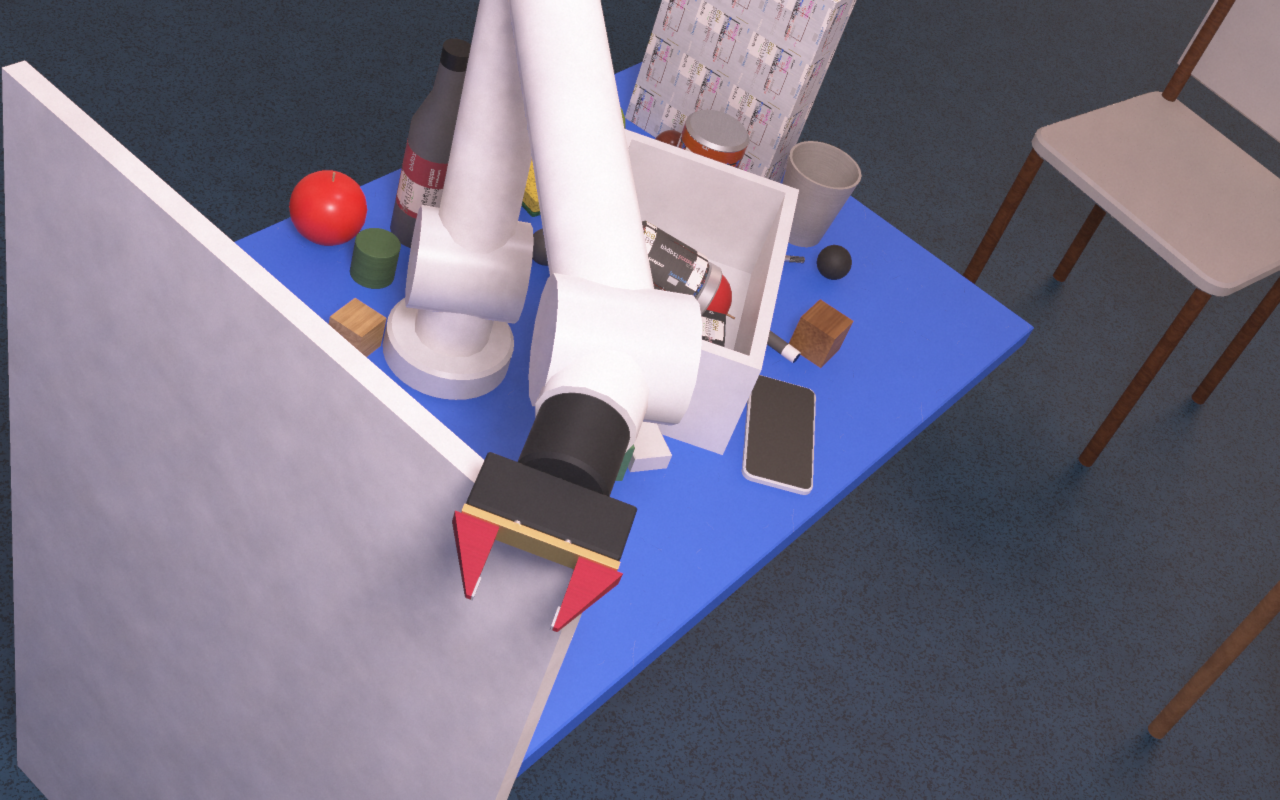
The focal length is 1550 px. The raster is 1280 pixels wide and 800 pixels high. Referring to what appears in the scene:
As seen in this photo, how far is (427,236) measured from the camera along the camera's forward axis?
54.33 inches

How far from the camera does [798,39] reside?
1.689 metres

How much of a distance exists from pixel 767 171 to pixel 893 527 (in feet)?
3.166

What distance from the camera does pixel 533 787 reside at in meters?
2.068

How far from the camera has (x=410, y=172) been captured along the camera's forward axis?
155.2 centimetres

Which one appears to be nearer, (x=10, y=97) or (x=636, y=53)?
(x=10, y=97)

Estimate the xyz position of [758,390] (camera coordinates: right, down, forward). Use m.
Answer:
(0.121, -0.010, 1.589)

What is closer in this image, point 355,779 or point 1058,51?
point 355,779

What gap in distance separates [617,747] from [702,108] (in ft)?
2.934

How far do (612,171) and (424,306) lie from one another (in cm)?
34.2

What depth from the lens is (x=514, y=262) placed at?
1395 millimetres

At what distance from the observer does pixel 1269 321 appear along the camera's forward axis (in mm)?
3326

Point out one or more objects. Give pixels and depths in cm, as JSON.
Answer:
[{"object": "ball", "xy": [834, 262], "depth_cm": 173.6}, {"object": "cylinder", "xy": [375, 258], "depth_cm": 152.3}]

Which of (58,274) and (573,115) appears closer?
(573,115)

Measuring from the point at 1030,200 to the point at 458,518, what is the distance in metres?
2.668

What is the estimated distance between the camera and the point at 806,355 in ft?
5.430

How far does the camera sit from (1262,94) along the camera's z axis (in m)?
2.772

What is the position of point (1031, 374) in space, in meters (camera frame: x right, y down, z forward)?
(0.751, -0.049, 2.977)
